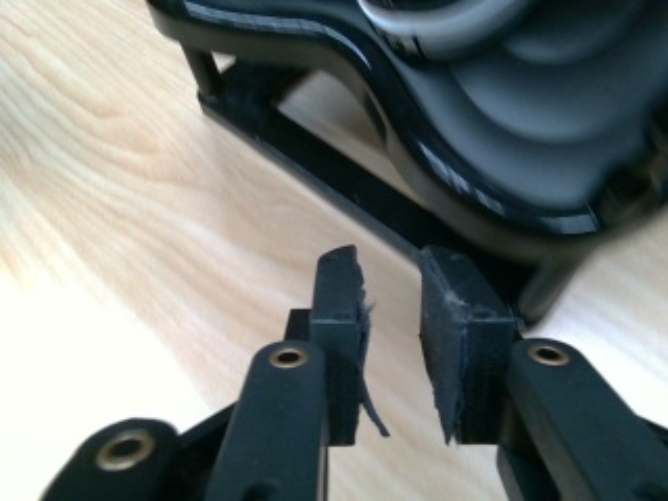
Input: What's the extra depth of pixel <266, 115> beyond pixel <593, 257>?
Output: By about 2.2 inches.
Input: Where in the image do you see the dark shelf, and how far from the camera (in inches)?
Output: <535, 115>, 6.7 inches
Input: What depth does the camera see pixel <15, 380> at?
Output: 9.8 inches from the camera.
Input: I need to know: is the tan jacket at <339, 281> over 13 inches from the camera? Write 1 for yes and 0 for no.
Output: This image doesn't seem to have a tan jacket in it.
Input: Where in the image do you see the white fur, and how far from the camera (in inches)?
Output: I can't see the white fur here.
